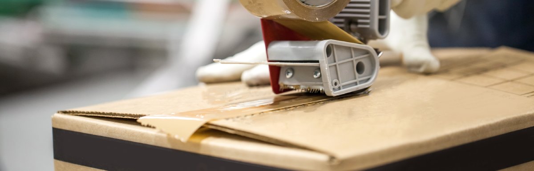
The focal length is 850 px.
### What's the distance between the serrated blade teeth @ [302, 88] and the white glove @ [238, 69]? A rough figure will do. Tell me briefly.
About 18 cm apart.

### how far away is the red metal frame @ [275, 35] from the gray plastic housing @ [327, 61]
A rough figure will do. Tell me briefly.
Close to 6 cm.

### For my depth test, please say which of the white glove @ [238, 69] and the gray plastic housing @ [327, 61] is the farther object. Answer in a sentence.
The white glove is deeper.

